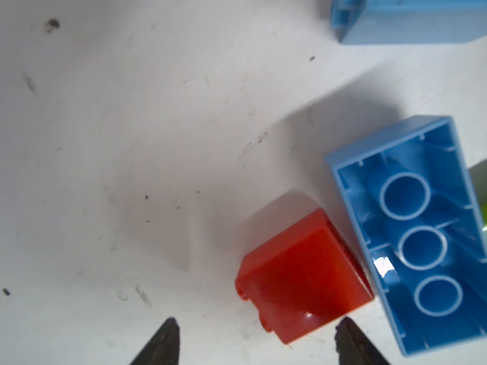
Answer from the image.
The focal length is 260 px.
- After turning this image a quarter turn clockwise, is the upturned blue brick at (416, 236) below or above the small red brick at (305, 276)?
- below
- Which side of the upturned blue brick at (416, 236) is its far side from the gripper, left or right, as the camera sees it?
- right
